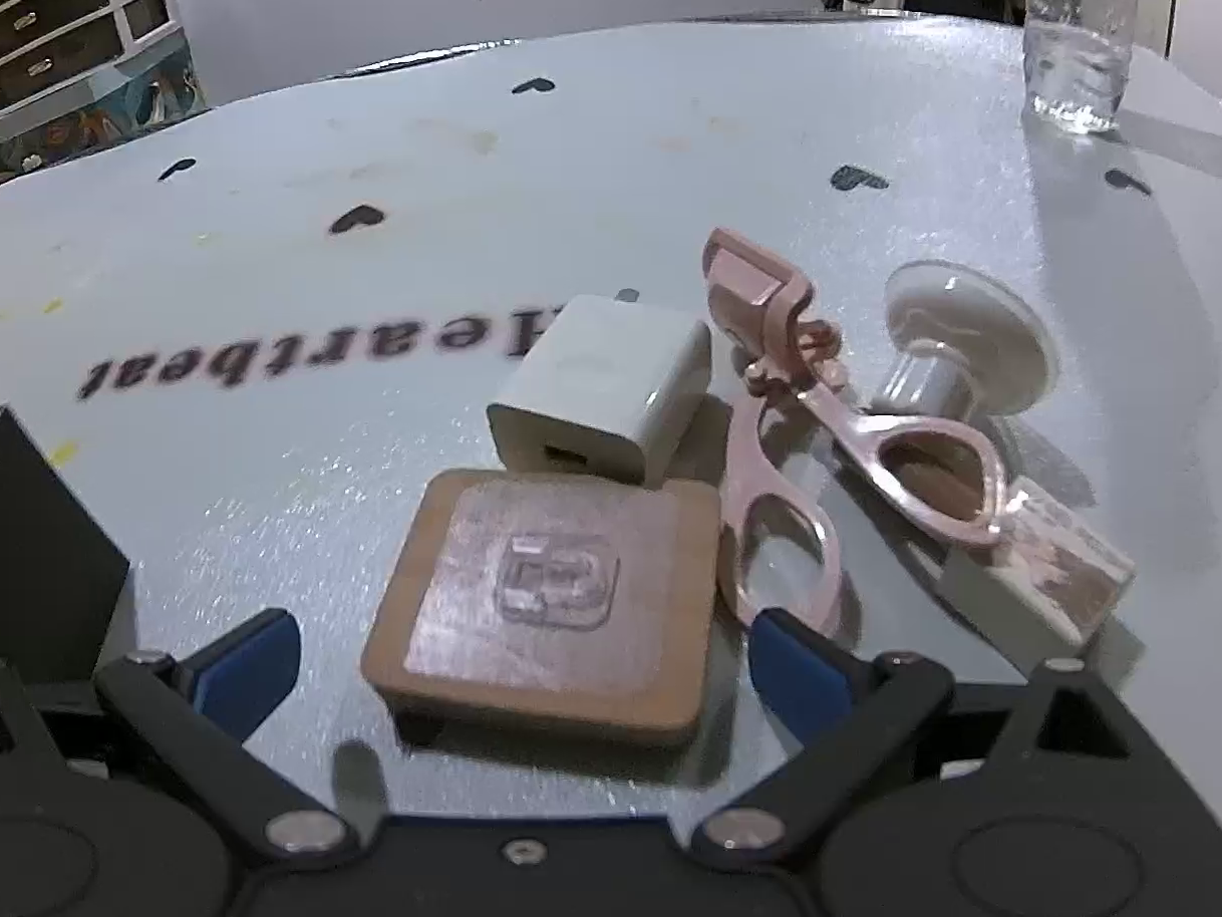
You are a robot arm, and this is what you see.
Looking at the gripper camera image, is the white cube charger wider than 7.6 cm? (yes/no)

No.

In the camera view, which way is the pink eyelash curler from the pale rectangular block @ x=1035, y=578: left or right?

Left.

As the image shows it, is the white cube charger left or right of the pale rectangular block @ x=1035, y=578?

Left.

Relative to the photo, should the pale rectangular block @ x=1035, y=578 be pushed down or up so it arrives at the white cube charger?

Up.

